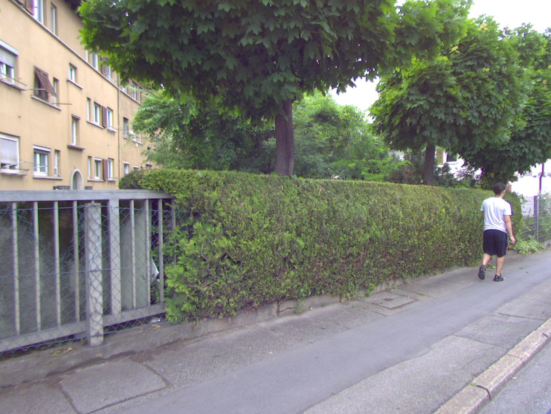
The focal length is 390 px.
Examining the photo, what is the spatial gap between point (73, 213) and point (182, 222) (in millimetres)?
955

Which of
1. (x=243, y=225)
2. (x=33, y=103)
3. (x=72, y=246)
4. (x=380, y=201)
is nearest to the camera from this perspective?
(x=72, y=246)

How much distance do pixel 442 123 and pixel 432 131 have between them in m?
0.33

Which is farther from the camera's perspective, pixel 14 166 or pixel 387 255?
pixel 14 166

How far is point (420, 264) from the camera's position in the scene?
6832mm

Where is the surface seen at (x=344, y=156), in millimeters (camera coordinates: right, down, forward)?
(2306, -1622, 13134)

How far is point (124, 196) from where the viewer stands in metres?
3.31

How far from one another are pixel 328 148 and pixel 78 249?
1169 cm

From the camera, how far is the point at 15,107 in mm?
13352

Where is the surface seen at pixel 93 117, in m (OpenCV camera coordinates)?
(-9.98, -4.71, 21.01)

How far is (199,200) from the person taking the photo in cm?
364

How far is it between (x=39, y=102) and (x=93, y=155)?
5.85 meters

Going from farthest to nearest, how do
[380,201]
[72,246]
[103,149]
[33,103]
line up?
[103,149] > [33,103] > [380,201] > [72,246]

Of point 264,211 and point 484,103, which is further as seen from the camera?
point 484,103

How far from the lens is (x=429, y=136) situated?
23.8 ft

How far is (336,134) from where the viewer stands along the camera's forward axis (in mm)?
12580

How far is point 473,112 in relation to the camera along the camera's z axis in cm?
701

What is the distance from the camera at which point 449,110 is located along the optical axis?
7020 mm

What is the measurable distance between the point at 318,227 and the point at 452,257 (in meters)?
4.29

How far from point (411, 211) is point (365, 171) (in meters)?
7.45

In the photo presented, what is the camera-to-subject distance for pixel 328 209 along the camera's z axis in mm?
4873

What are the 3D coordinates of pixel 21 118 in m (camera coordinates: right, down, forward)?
(-9.17, -3.06, 13.74)

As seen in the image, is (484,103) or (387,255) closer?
(387,255)
